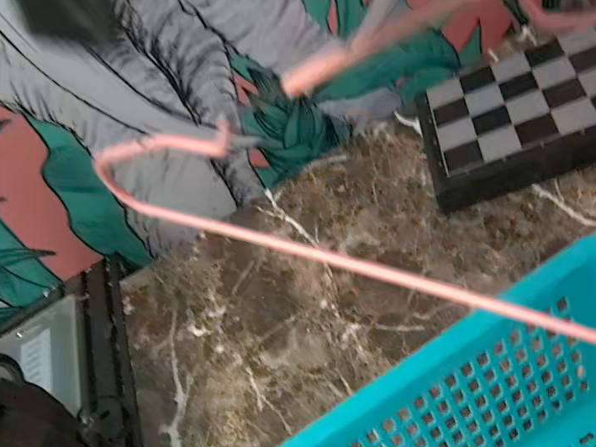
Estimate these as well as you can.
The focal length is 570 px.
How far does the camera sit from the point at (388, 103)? 68.8 cm
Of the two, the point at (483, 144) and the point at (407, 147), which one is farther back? The point at (407, 147)
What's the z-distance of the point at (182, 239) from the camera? 69.8 cm
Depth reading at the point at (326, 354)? 45.2 cm
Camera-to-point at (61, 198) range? 63.5 cm
